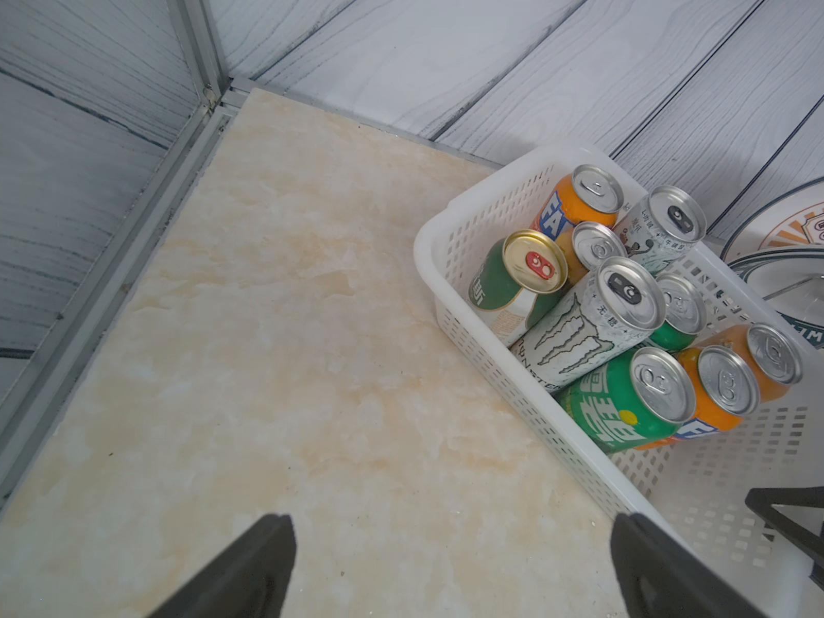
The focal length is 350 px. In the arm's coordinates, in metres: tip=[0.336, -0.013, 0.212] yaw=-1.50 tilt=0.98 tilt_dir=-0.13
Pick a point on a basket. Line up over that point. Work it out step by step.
Basket: pixel (686, 483)
Spot straight below the gripper: (368, 517)
Gap right in the picture ~ 0.285 m
Gap up in the picture ~ 0.024 m
Picture right, in the arm's axes = (cos(yaw), sin(yaw)) = (cos(-1.50), sin(-1.50)) = (0.071, -0.997)
Picture up, in the arm's axes = (-sin(yaw), cos(yaw)) = (0.997, 0.071)
Move = gap right * picture right + gap up * picture up = 0.285 * (0.071, -0.997) + 0.024 * (0.997, 0.071) = (0.044, -0.282) m
Target = tip + move = (0.336, -0.013) + (0.044, -0.282) = (0.380, -0.295) m
Distance to move = sqrt(0.044**2 + (-0.282)**2) = 0.285 m
Lined up to begin with (within 0.02 m)? 0.285 >= 0.02, so no
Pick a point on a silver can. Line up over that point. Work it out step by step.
Silver can: pixel (607, 314)
Spot straight below the gripper: (368, 517)
Gap right in the picture ~ 0.134 m
Gap up in the picture ~ 0.111 m
Picture right, in the arm's axes = (cos(yaw), sin(yaw)) = (cos(-1.50), sin(-1.50)) = (0.071, -0.997)
Picture up, in the arm's axes = (-sin(yaw), cos(yaw)) = (0.997, 0.071)
Move = gap right * picture right + gap up * picture up = 0.134 * (0.071, -0.997) + 0.111 * (0.997, 0.071) = (0.120, -0.126) m
Target = tip + move = (0.336, -0.013) + (0.120, -0.126) = (0.456, -0.139) m
Distance to move = sqrt(0.120**2 + (-0.126)**2) = 0.174 m
Lined up to begin with (within 0.02 m)? 0.174 >= 0.02, so no
